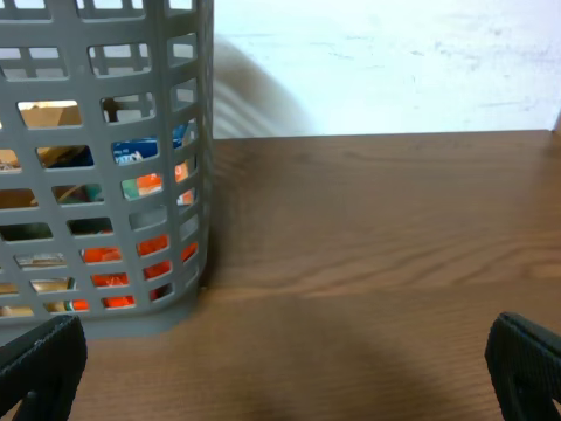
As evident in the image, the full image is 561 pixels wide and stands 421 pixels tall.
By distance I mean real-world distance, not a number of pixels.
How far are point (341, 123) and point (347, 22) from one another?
152mm

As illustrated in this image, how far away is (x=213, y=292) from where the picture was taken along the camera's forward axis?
336 mm

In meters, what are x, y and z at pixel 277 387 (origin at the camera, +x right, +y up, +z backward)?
(-0.002, -0.123, -0.263)

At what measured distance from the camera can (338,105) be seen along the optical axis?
606mm

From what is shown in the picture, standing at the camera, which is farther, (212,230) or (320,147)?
(320,147)

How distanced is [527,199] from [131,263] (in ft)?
1.53

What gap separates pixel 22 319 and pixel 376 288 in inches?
10.90

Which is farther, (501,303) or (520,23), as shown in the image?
(520,23)

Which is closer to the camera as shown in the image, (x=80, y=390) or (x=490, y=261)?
(x=80, y=390)

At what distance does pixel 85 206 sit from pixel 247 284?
0.566ft

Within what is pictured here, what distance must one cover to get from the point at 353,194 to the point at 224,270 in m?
0.20

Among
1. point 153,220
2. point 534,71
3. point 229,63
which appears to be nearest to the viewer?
point 153,220

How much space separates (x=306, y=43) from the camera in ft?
1.80

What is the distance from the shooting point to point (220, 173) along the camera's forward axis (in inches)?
20.44

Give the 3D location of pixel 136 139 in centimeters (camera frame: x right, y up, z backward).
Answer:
(-7.7, 3.8, -20.4)

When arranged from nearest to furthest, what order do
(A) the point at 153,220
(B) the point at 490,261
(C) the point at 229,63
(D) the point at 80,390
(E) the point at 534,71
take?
(A) the point at 153,220, (D) the point at 80,390, (B) the point at 490,261, (C) the point at 229,63, (E) the point at 534,71

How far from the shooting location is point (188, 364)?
0.910 ft

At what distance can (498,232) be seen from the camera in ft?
1.35

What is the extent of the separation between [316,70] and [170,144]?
0.42 m

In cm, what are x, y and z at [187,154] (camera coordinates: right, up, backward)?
(-5.4, 3.2, -22.2)

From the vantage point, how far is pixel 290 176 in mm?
514

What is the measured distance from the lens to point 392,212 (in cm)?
44.4

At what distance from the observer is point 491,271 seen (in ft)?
1.18
